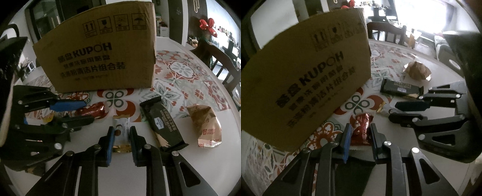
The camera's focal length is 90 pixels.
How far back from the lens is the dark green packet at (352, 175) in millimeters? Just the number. 97
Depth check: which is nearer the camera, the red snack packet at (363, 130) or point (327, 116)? red snack packet at (363, 130)
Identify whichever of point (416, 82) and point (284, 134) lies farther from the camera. point (416, 82)
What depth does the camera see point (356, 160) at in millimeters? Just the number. 107
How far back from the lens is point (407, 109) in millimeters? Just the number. 135
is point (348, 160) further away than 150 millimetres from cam nope
